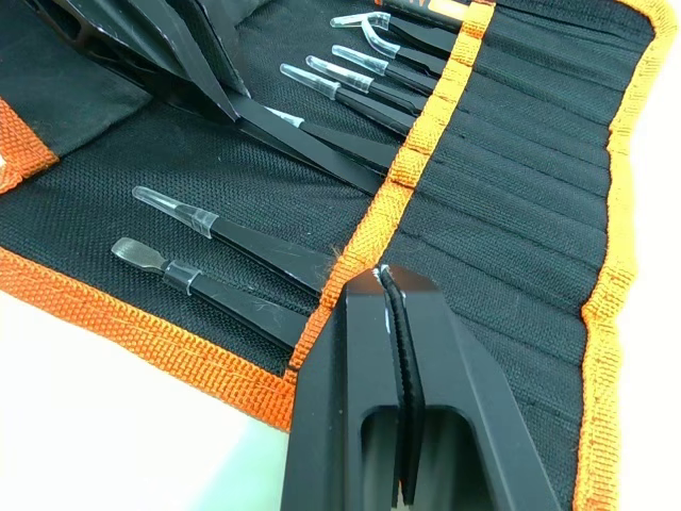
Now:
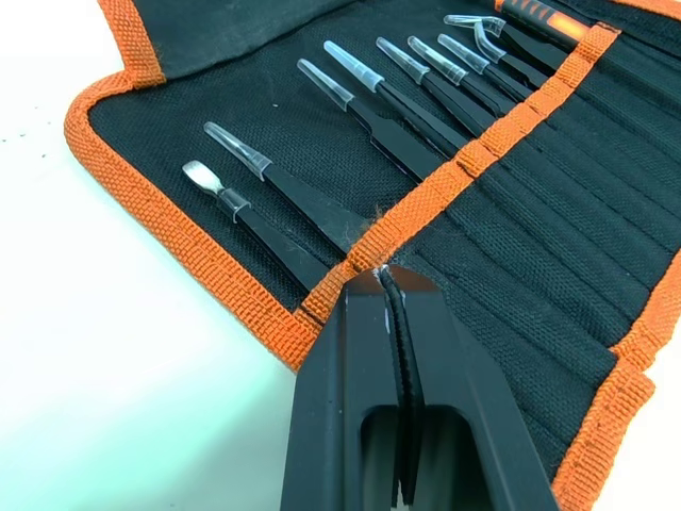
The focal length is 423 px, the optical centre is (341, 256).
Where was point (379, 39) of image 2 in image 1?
[282, 66]
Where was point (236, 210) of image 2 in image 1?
[189, 281]
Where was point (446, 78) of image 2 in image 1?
[355, 89]
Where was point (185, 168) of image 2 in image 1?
[115, 250]
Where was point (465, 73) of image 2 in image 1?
[371, 80]
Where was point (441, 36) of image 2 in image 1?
[334, 48]
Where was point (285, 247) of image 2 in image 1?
[248, 307]
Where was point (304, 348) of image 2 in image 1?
hidden
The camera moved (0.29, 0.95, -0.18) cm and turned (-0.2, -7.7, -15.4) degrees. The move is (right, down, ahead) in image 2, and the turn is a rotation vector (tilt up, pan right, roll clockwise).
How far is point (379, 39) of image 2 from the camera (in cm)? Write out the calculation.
In image 1: (282, 66)
Lens distortion: small
Corrected for the turn = (282, 66) rotated by (0.2, 7.7, 15.4) degrees = (391, 63)
Parallax in y = 63 − 39 = 24 px
Pixels from centre = 63 − 256 = -193 px
Depth = (focal length × move down − pixels from centre × move ahead) ÷ parallax = (423 × 0.95 − (-193) × (-0.18)) ÷ 24 = (401.85 − 34.74) ÷ 24 = 367.11 ÷ 24 = 15.3 cm
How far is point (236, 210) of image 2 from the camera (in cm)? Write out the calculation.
In image 1: (189, 281)
Lens distortion: small
Corrected for the turn = (189, 281) rotated by (0.2, 7.7, 15.4) degrees = (249, 246)
Parallax in y = 246 − 210 = 36 px
Pixels from centre = 246 − 256 = -10 px
Depth = (focal length × move down − pixels from centre × move ahead) ÷ parallax = (423 × 0.95 − (-10) × (-0.18)) ÷ 36 = (401.85 − 1.8) ÷ 36 = 400.05 ÷ 36 = 11.1 cm
